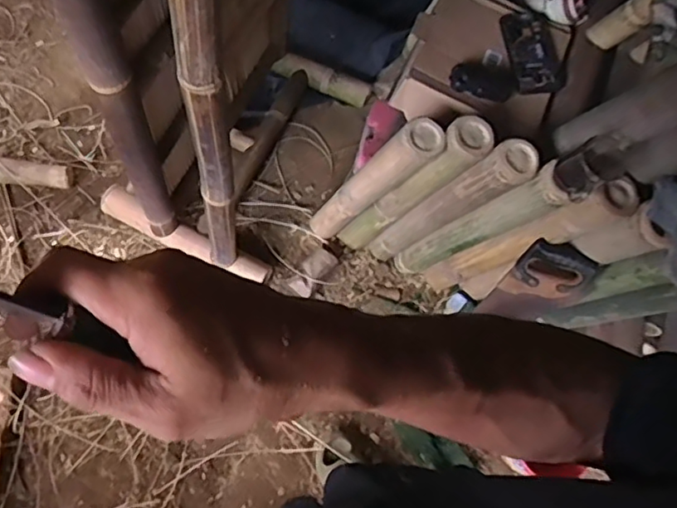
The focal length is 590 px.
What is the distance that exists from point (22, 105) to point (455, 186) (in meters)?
1.254

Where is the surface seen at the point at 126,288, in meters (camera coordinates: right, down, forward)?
(-0.080, 0.013, 0.212)

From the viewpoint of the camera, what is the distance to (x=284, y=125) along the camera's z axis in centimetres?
159.3

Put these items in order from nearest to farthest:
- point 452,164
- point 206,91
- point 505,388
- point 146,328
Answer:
point 146,328 < point 505,388 < point 206,91 < point 452,164

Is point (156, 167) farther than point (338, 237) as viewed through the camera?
No

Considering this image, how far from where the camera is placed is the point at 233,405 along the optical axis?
0.736 ft

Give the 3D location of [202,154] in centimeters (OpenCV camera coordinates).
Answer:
(-22.3, -16.1, 91.9)

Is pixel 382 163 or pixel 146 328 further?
pixel 382 163

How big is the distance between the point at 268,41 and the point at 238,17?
0.201 m

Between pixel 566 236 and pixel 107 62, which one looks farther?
pixel 566 236

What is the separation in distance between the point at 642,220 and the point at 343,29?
3.524 ft

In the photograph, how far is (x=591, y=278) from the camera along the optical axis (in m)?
1.126

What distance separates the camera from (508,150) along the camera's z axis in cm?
98.6

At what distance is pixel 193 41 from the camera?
68.0 centimetres

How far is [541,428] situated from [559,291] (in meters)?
0.877

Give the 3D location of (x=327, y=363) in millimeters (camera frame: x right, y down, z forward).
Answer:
(-6, 44, 243)

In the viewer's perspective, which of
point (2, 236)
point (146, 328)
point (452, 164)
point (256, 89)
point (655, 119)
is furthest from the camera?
point (256, 89)

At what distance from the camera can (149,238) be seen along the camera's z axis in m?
1.458

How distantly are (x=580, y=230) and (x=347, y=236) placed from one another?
572mm

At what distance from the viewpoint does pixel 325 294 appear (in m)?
1.483

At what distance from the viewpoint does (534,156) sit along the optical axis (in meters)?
0.997

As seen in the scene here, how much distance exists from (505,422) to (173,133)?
3.490 feet

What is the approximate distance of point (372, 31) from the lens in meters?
1.721
